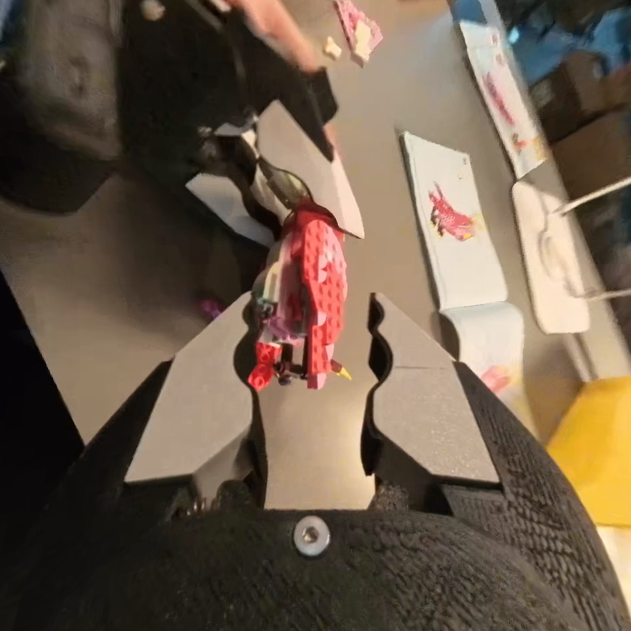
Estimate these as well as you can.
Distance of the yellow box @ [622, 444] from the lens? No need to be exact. 32 cm
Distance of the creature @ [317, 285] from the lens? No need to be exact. 16 cm
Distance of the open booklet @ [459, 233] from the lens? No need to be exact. 36 cm
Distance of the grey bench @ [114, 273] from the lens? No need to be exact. 18 cm
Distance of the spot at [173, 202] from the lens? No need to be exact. 20 cm
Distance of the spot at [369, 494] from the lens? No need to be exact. 23 cm
